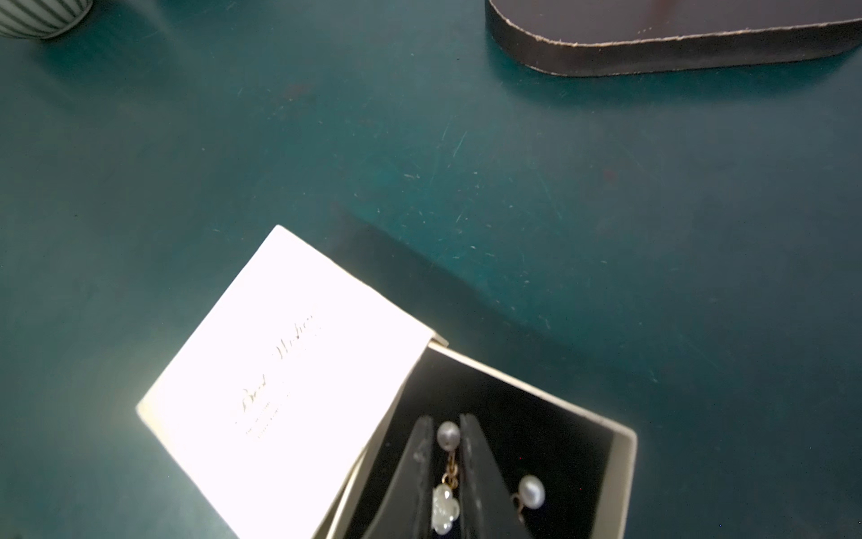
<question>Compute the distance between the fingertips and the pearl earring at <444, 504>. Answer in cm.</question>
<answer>2.2</answer>
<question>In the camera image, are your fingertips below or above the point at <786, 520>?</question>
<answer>above</answer>
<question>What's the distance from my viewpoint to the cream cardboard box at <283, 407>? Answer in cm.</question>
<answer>10.4</answer>
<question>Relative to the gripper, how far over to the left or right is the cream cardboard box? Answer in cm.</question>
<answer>left 5.4</answer>
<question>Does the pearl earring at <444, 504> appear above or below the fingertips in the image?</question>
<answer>below</answer>
